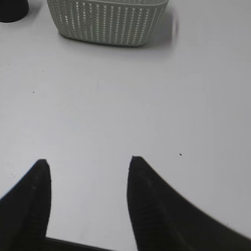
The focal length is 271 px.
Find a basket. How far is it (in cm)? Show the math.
Location: (108, 22)
Edges: (54, 23), (157, 23)
Apparent size = 157 - 54 = 103 px
Real size ≈ 17.6 cm
Depth = focal length * real size / apparent size = 271 * 17.6 / 103 = 46.3 cm
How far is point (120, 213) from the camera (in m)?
0.322
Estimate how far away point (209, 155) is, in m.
0.363
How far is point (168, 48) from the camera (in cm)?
48.1
